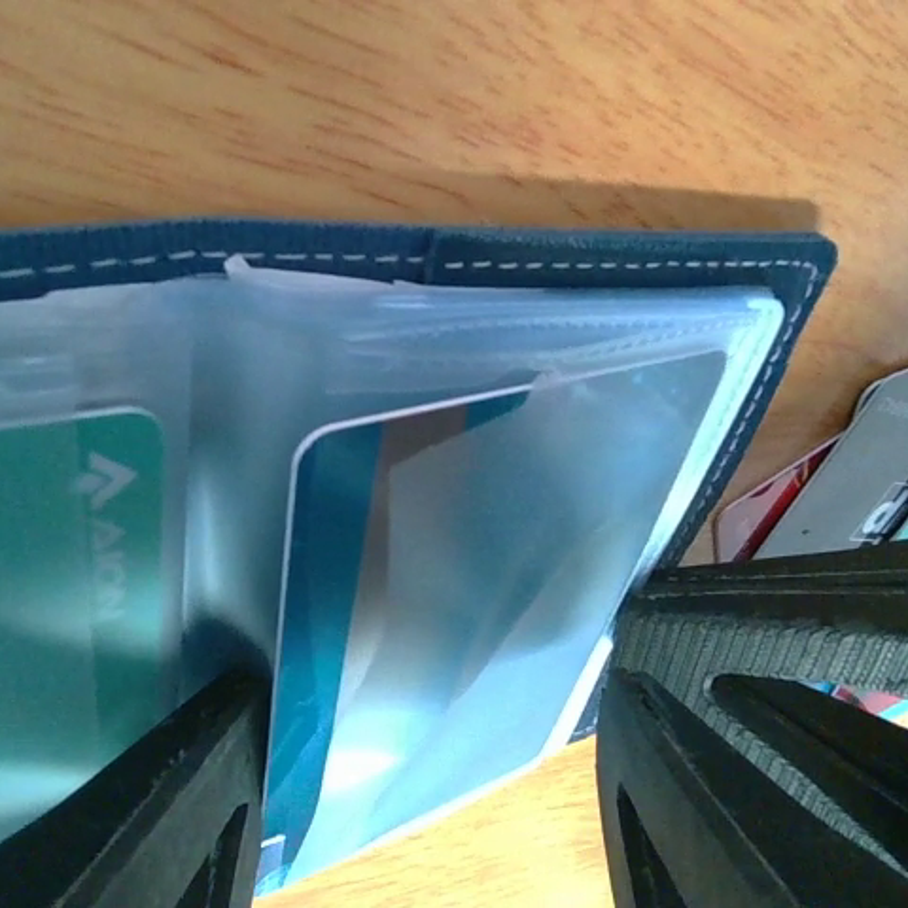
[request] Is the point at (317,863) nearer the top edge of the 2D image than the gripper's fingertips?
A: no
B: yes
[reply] A: no
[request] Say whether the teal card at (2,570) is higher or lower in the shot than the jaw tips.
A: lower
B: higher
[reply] B: higher
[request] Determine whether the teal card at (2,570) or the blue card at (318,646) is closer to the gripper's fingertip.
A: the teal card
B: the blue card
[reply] B: the blue card
